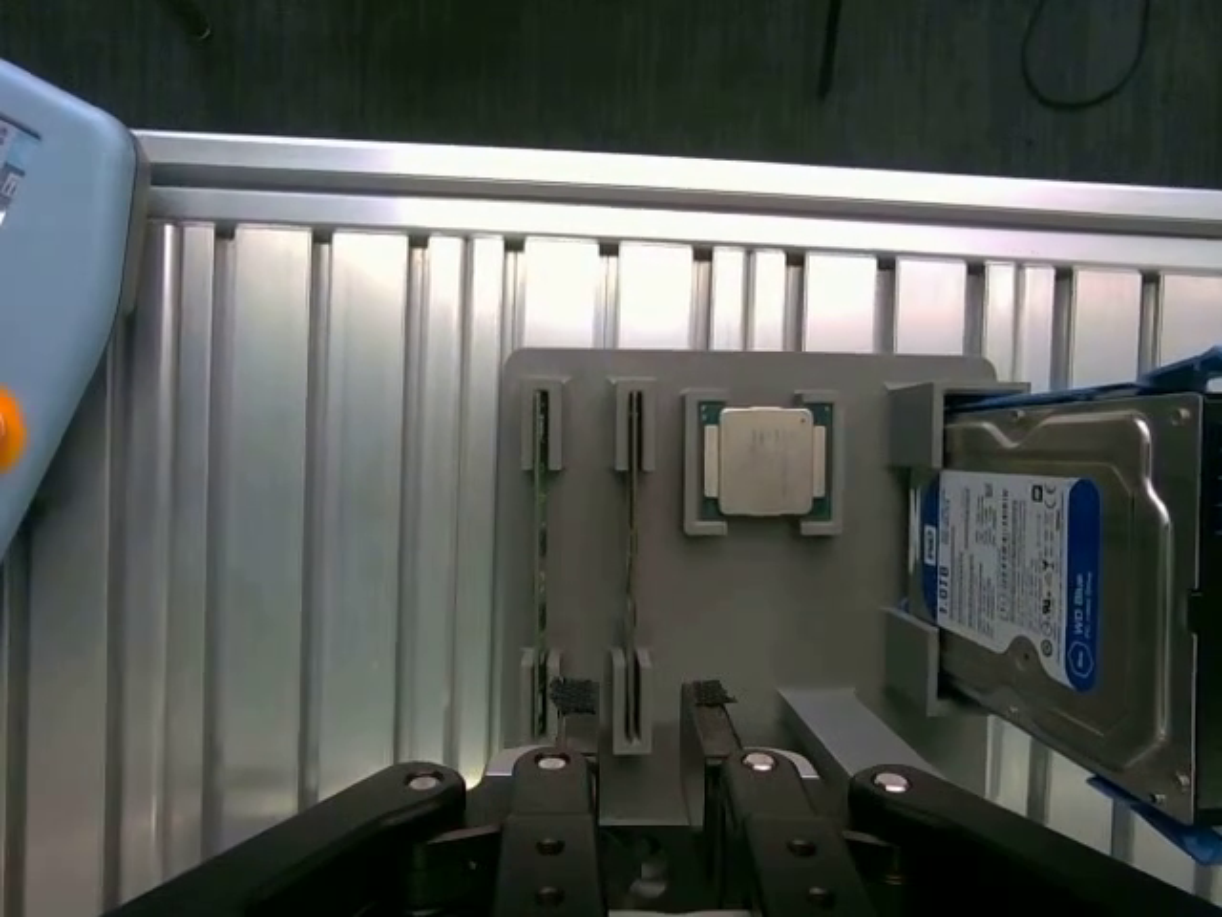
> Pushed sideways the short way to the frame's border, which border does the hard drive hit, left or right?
right
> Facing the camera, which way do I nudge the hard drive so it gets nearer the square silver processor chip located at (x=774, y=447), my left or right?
right
